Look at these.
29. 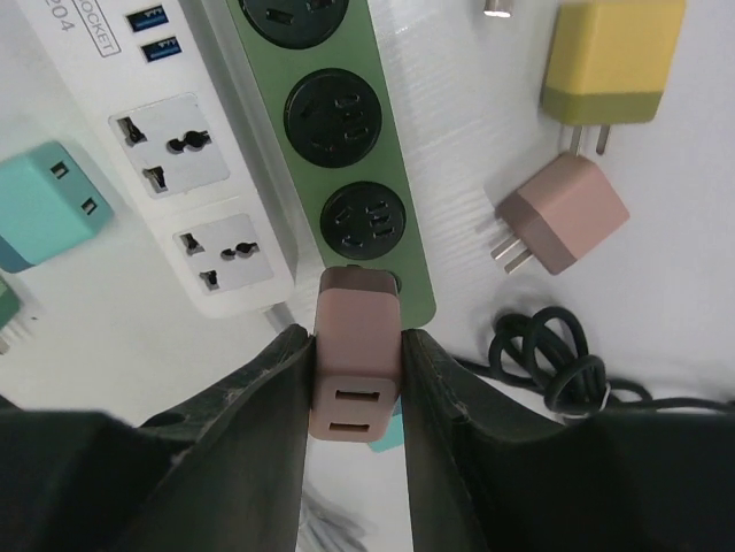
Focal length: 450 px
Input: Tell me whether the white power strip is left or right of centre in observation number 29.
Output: left
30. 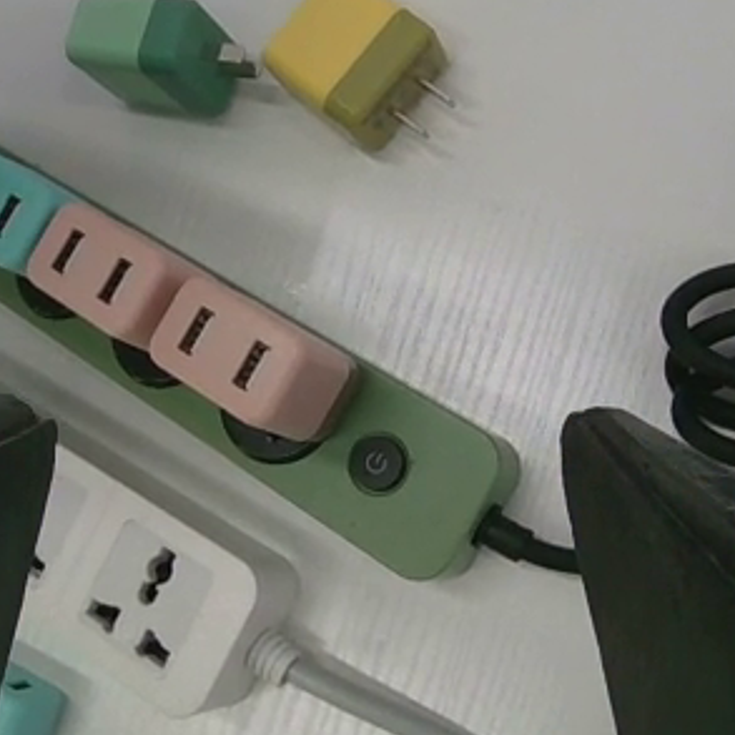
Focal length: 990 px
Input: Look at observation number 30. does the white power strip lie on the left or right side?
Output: left
